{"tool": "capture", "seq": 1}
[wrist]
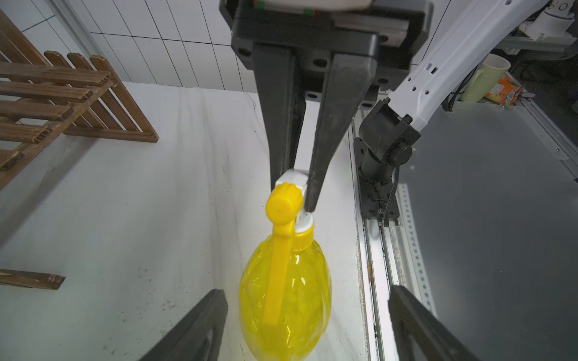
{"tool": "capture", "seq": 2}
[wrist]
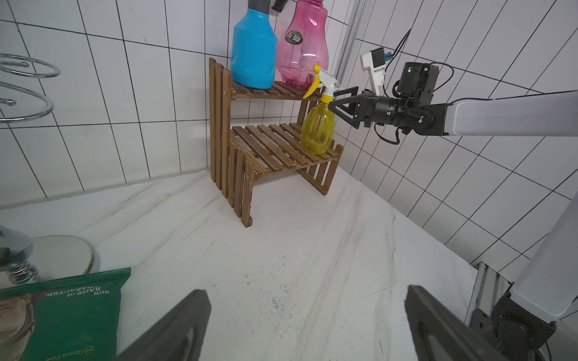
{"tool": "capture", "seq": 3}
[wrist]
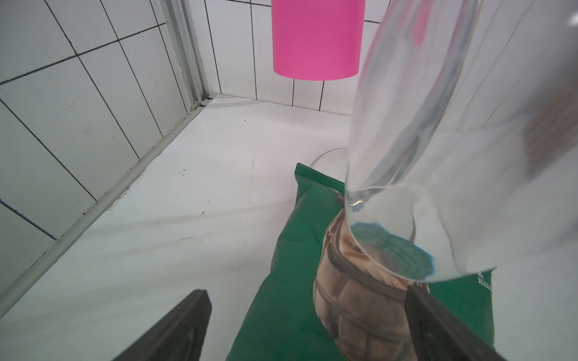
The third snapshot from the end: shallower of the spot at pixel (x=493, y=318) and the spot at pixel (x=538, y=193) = spot at pixel (x=493, y=318)
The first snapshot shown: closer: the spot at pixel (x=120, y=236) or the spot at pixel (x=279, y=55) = spot at pixel (x=279, y=55)
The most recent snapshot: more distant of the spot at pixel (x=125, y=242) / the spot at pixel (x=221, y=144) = spot at pixel (x=221, y=144)
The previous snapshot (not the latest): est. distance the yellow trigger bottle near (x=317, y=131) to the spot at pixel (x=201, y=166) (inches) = 15
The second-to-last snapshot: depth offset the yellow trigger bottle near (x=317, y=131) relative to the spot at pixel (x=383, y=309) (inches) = 4
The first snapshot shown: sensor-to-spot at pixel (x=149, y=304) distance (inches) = 11
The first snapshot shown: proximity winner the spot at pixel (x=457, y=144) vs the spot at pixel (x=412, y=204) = spot at pixel (x=412, y=204)
